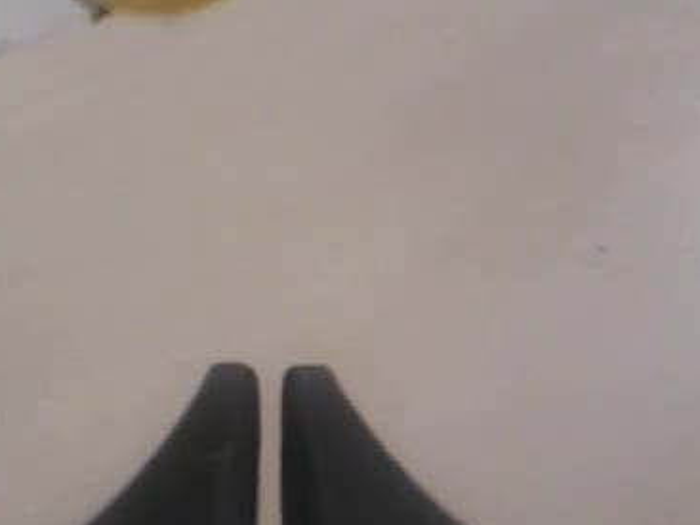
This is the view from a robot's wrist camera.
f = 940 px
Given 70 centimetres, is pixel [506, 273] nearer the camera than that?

Yes.

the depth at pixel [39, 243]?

Maybe 43.2 centimetres.

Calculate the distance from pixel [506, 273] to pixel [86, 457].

About 20.2 centimetres, straight-line.

